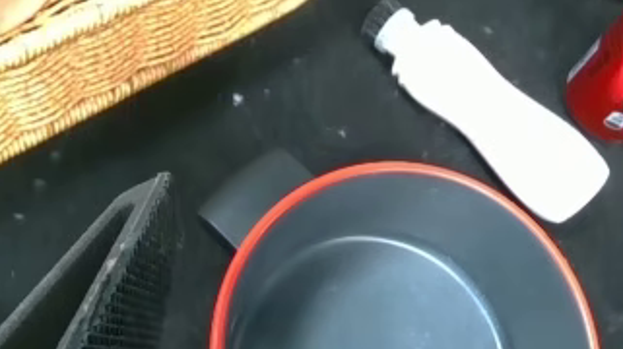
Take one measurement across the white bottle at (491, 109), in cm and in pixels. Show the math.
Actual size ≈ 14.8 cm
Endpoints: (382, 4), (587, 202)
Apparent size = √((587 - 382)² + (202 - 4)²) = 285 px
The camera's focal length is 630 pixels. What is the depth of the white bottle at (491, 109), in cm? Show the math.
Distance = focal length × actual size / apparent size = 630 × 14.8 / 285 = 32.7 cm
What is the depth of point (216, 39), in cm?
32.5
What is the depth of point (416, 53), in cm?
32.6
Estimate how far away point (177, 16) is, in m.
0.29
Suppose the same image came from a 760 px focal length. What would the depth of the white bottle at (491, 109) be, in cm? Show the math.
Distance = focal length × actual size / apparent size = 760 × 14.8 / 285 = 39.5 cm
